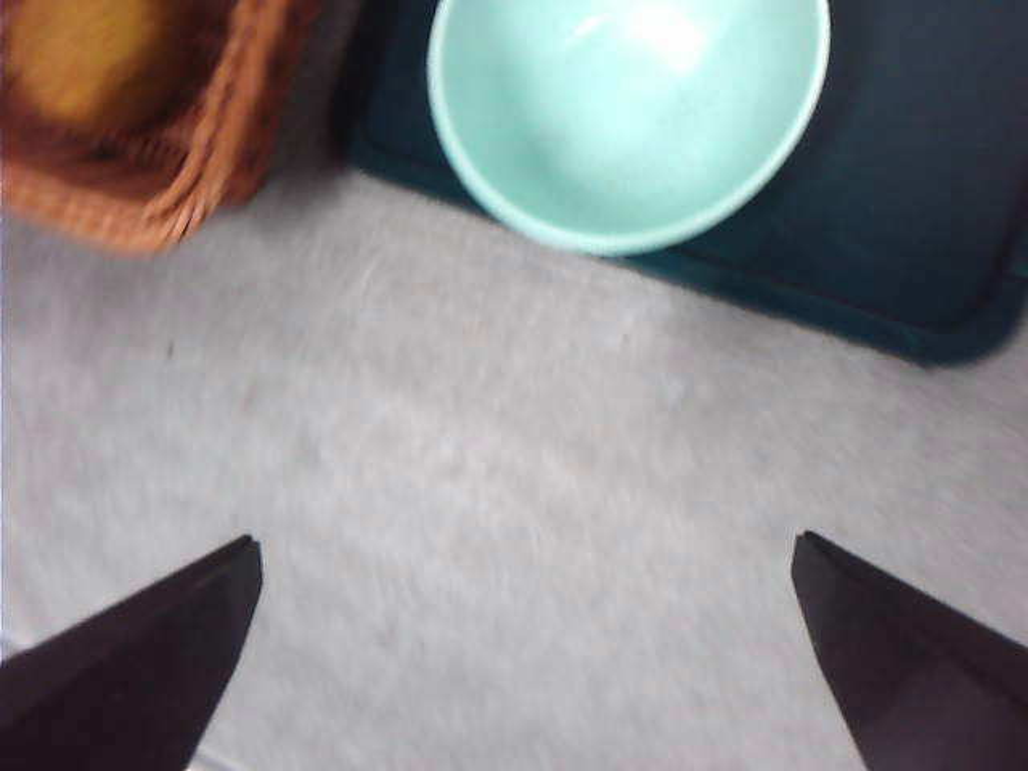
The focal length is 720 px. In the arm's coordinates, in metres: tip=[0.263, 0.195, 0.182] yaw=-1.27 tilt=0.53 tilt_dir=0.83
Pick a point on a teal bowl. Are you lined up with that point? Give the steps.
Teal bowl: pixel (612, 127)
Spot straight below the gripper: (642, 497)
Error right in the picture ≈ -0.010 m
Error up in the picture ≈ 0.138 m
Picture right, in the arm's axes = (cos(yaw), sin(yaw)) = (cos(-1.27), sin(-1.27)) = (0.296, -0.955)
Picture up, in the arm's axes = (-sin(yaw), cos(yaw)) = (0.955, 0.296)
Move = error right · picture right + error up · picture up = -0.010 · (0.296, -0.955) + 0.138 · (0.955, 0.296) = (0.129, 0.050) m
Goal = tip + move = (0.263, 0.195) + (0.129, 0.050) = (0.392, 0.245) m
Distance to move = √(0.129² + 0.050²) = 0.138 m
Lined up (within 0.02 m)? 0.138 ≥ 0.02, so no
